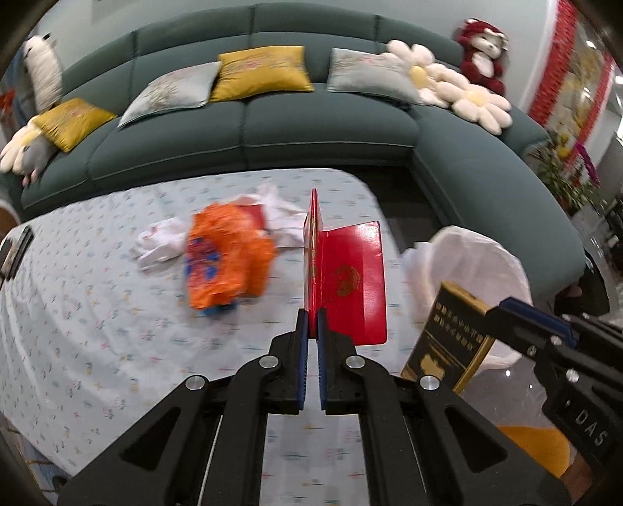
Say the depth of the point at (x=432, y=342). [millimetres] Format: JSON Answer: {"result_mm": 153}
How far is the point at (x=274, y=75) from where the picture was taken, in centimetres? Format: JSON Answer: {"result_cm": 78.0}
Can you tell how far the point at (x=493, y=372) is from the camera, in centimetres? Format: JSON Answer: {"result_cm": 26.1}
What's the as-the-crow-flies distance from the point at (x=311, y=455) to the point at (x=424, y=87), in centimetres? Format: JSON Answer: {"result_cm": 161.2}
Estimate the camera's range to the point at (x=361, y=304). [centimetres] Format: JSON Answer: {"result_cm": 15.2}
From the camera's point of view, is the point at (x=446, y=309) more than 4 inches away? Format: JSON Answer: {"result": true}
